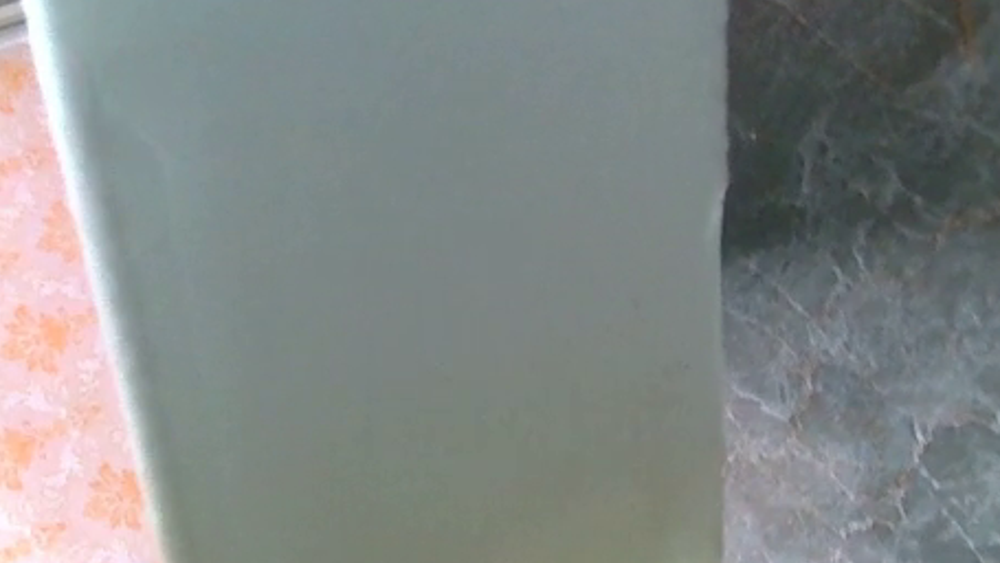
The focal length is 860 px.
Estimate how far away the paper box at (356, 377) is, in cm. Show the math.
Real span ≈ 4.1 cm
Edges: (119, 377), (721, 377)
Span in pixels = 721 - 119 = 602 px
Distance = focal length × real span / span in pixels = 860 × 4.1 / 602 = 5.9 cm
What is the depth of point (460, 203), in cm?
5.5
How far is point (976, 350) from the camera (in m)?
0.119
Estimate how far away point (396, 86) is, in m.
0.052
